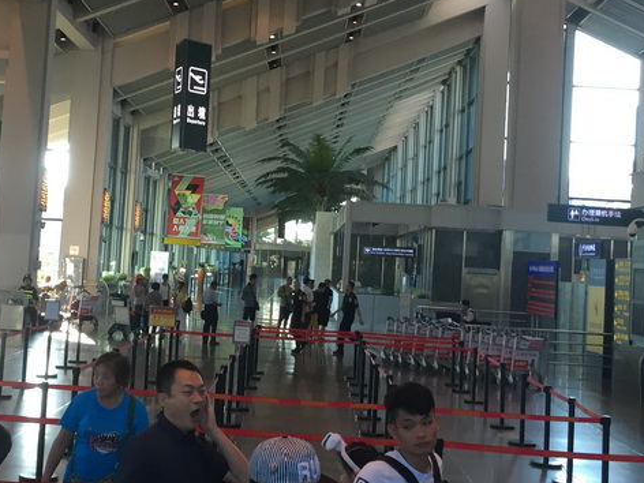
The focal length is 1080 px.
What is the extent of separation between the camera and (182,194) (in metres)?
41.2

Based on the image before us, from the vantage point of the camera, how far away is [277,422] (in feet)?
47.1

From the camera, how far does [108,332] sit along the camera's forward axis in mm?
26115

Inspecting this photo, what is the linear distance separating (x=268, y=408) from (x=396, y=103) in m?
48.1

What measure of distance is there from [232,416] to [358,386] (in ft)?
16.6

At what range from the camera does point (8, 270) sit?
26.6 metres

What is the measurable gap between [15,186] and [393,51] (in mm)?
21332

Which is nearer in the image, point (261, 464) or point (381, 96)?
point (261, 464)

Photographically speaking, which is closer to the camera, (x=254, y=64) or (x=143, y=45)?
(x=143, y=45)

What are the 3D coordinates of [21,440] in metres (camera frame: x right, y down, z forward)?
(-3.32, 2.18, 11.95)

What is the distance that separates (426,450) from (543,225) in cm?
2826

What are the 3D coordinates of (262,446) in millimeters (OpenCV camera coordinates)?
(-185, 633, 3375)

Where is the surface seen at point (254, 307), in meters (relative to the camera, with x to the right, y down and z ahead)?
(-1.74, 1.68, 27.75)

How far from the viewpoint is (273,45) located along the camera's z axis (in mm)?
38987

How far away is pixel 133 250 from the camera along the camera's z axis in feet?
144

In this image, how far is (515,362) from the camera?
1843 cm

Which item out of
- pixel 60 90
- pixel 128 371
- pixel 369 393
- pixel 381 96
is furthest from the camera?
pixel 381 96

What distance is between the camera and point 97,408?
578 cm

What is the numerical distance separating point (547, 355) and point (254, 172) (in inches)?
1977

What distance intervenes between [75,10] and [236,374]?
16.2 meters

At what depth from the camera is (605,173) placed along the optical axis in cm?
4094

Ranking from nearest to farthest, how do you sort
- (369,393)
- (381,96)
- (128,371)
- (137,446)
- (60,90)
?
(137,446) < (128,371) < (369,393) < (60,90) < (381,96)

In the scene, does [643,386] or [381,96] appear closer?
[643,386]
